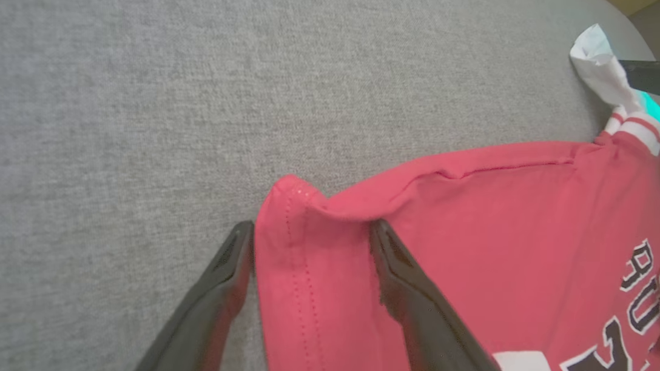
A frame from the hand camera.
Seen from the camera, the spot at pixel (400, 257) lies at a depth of 0.09m.
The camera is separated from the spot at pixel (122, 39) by 0.10m.
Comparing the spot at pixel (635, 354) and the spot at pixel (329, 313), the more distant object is the spot at pixel (635, 354).
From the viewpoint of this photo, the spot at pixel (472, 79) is 0.17m away.
